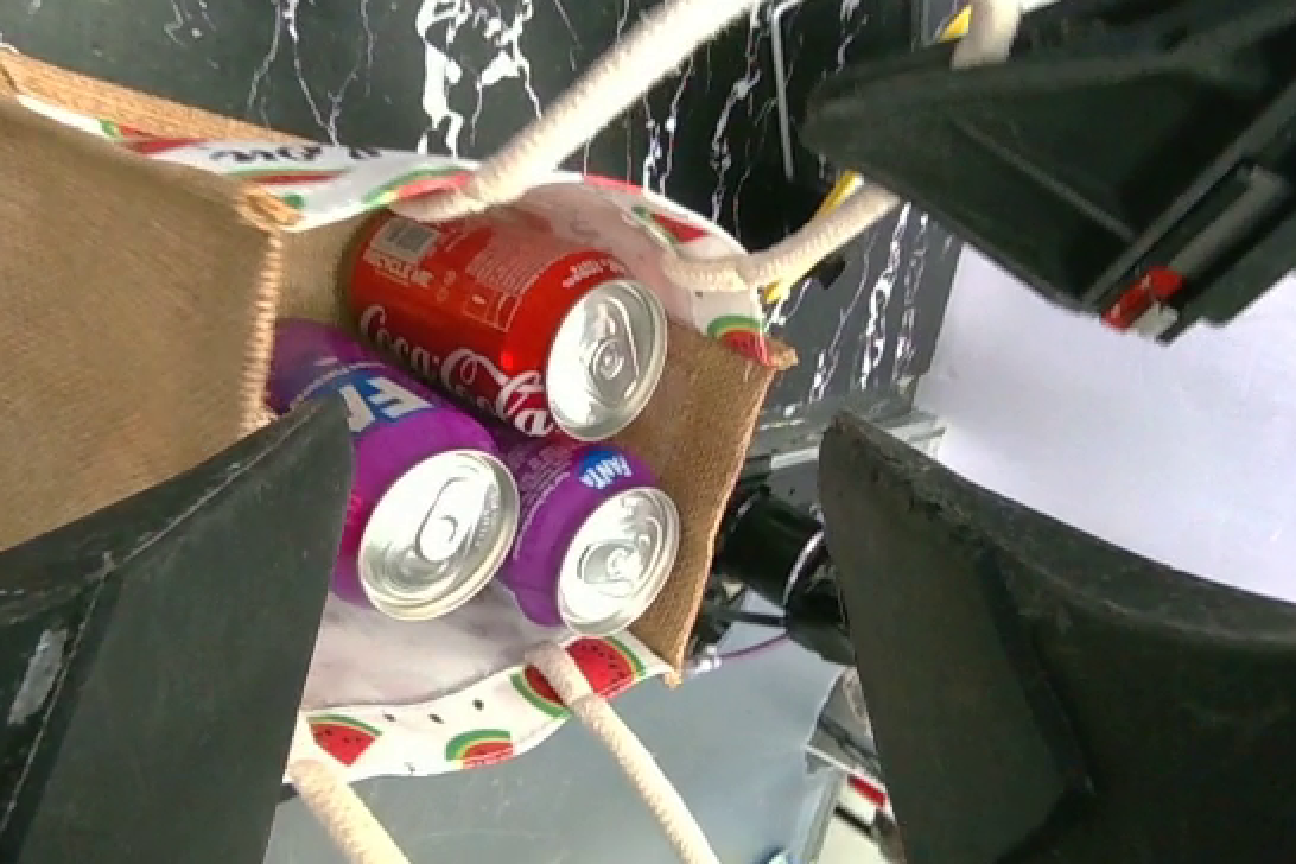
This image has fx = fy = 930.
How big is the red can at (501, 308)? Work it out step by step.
True size ≈ 12.2 cm
Edge pixels: (359, 235), (654, 388)
Size in pixels = sqrt((654 - 359)^2 + (388 - 235)^2) = 332 px
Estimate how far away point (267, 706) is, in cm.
11.2
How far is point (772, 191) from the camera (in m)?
0.54
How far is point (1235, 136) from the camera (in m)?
0.19
